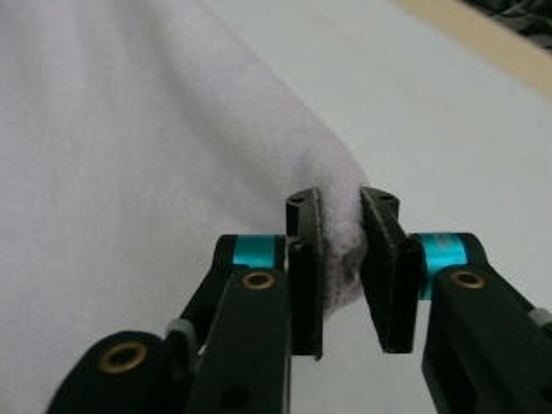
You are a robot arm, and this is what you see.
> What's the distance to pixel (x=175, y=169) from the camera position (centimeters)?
21.7 cm
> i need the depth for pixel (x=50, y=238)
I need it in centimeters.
21.6 cm
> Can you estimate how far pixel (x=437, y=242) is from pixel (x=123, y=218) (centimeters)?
18.1 cm
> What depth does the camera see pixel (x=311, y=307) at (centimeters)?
8.1 cm
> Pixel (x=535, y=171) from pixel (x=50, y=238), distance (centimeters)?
28.5 cm
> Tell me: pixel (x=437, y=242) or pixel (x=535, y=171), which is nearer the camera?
Pixel (x=437, y=242)
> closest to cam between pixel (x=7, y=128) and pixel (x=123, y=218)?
Pixel (x=123, y=218)
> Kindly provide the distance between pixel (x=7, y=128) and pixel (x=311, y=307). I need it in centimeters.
26.5 cm
